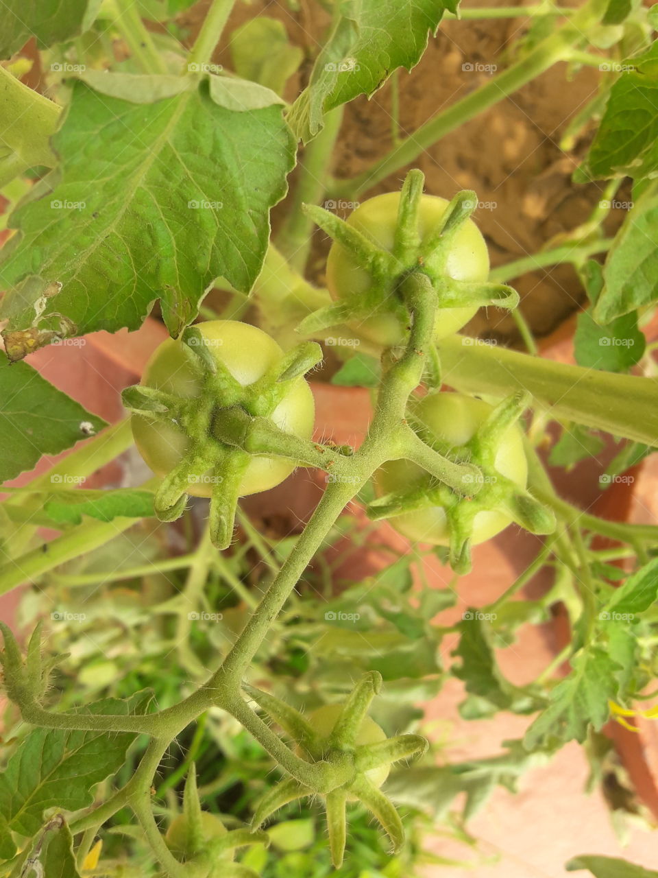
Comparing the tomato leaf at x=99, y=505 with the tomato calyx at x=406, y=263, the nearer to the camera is the tomato calyx.
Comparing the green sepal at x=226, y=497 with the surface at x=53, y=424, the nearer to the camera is the green sepal at x=226, y=497.
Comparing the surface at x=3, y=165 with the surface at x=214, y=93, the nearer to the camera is the surface at x=214, y=93.
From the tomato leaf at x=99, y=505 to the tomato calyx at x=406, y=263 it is 3.7in.
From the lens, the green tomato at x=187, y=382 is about 7.8in away.
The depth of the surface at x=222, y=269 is 7.9in.
